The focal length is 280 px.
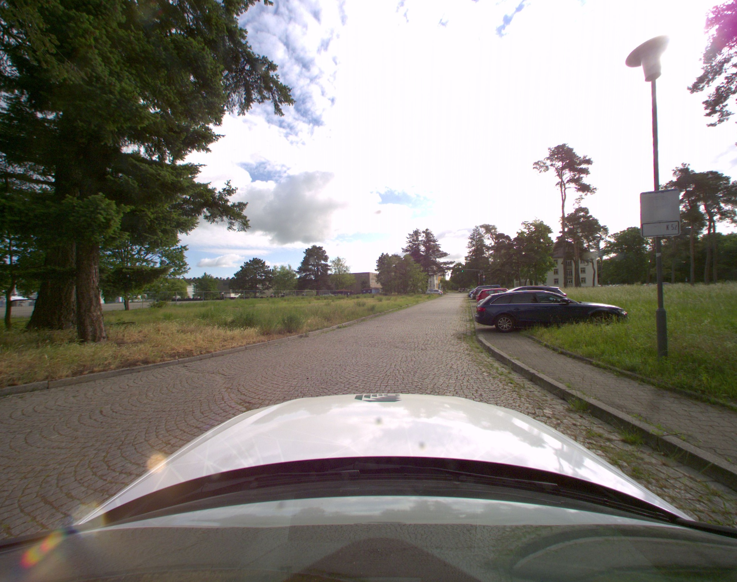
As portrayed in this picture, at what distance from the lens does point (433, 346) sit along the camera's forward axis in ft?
24.6

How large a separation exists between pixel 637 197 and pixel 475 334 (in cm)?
612

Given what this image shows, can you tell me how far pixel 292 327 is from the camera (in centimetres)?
1069

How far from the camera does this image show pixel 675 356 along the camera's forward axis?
4.33 m

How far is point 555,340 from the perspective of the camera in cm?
701

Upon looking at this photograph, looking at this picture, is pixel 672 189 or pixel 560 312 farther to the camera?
pixel 560 312

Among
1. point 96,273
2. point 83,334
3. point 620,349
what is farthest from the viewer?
point 83,334

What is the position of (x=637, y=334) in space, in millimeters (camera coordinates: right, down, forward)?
(5097, 855, 5324)

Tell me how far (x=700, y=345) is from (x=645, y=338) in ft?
3.20

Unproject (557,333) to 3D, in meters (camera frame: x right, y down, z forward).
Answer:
(5.03, 1.19, 7.54)

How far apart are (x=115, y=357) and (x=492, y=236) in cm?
8403

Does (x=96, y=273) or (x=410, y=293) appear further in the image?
(x=410, y=293)

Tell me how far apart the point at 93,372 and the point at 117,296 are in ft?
10.2

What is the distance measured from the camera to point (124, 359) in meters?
6.31

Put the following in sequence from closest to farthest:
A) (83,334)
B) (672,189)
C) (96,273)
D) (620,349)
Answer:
(672,189) < (620,349) < (96,273) < (83,334)

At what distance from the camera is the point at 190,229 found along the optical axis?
9.17 meters

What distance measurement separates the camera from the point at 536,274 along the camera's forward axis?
71856mm

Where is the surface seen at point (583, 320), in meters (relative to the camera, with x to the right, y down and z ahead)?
(5.75, 0.84, 7.57)

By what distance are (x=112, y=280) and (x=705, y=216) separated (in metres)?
75.5

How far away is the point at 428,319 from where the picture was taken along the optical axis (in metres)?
14.3

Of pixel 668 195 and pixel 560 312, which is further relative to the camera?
pixel 560 312

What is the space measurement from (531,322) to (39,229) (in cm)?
1323

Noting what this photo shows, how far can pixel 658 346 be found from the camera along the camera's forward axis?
4527 millimetres
